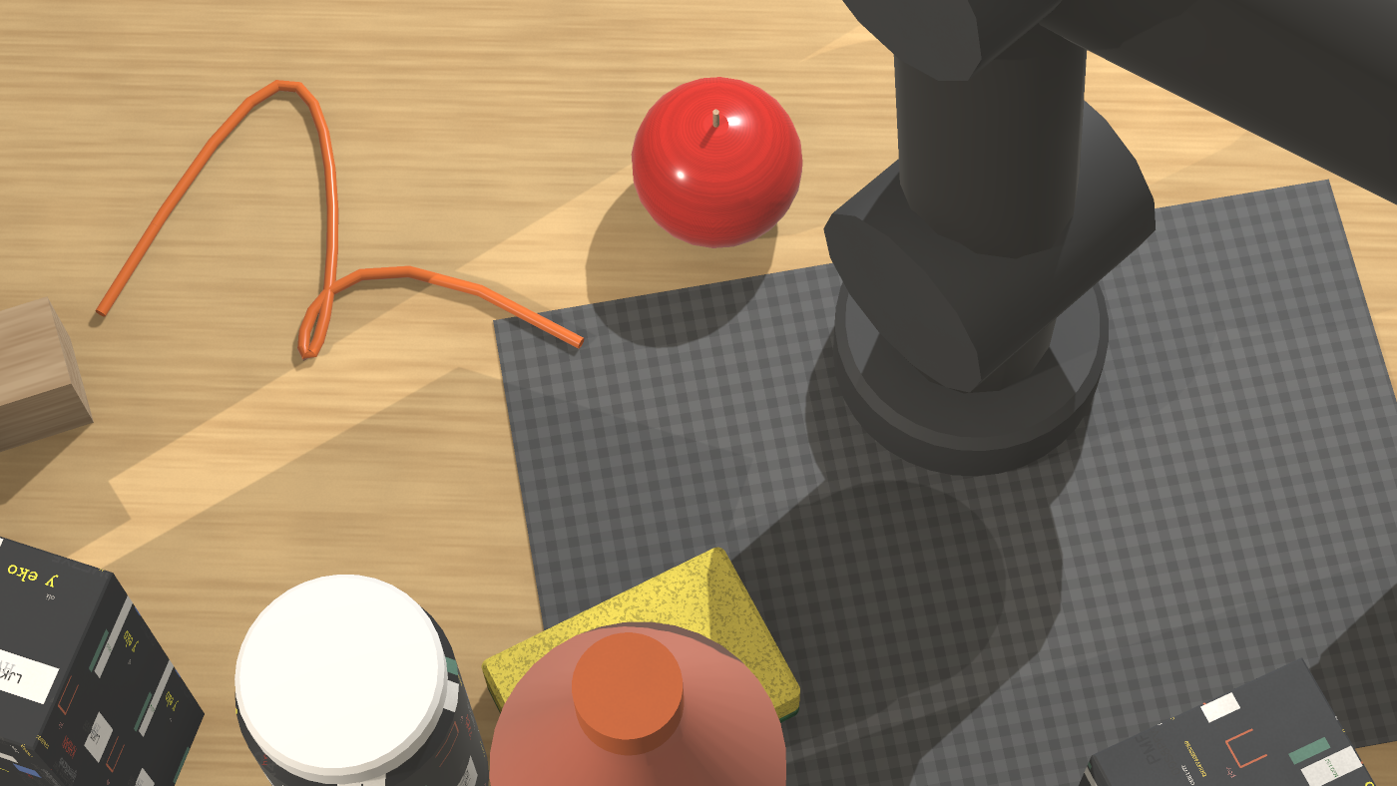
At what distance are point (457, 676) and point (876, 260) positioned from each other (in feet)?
0.698

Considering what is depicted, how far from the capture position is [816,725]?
1.047m

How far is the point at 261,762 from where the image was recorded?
3.006 feet

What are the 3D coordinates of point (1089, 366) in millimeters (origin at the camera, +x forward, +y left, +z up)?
(1066, -153, 10)

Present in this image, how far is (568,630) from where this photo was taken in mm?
1034

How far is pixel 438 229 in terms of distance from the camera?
113.4 centimetres

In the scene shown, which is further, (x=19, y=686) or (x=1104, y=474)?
(x=1104, y=474)

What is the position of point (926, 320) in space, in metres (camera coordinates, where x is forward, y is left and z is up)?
(0.980, -0.082, 0.026)

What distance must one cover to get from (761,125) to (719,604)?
0.194 meters

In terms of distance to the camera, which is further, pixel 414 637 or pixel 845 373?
pixel 845 373

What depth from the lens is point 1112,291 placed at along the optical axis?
1117 mm

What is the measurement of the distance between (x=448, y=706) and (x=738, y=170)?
0.268 m

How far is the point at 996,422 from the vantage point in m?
1.057

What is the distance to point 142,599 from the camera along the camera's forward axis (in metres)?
1.072

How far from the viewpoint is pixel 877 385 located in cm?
106.4

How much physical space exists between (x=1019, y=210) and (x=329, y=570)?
12.70 inches

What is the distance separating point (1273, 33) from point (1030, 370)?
24.2cm

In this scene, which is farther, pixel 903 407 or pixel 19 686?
pixel 903 407

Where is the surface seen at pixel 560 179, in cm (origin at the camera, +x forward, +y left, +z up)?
(114.2, 5.8, 9.0)

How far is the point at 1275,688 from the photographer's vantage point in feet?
2.744

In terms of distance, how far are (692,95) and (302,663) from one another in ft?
1.001
